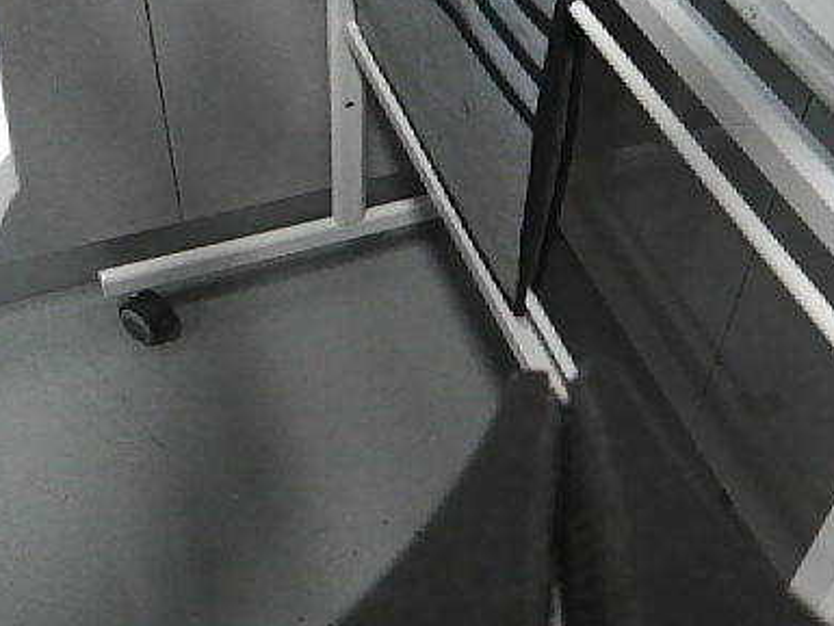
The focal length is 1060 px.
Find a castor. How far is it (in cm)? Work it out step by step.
Location: (146, 317)
Endpoints: (127, 297), (171, 341)
Size in the image = sqrt((171 - 127)^2 + (341 - 297)^2) = 62 px
Physical size ≈ 7.1 cm
Distance = focal length * physical size / size in the image = 1060 * 7.1 / 62 = 121.4 cm
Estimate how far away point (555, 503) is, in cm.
8.7
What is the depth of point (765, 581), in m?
0.073
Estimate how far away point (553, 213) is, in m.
0.731
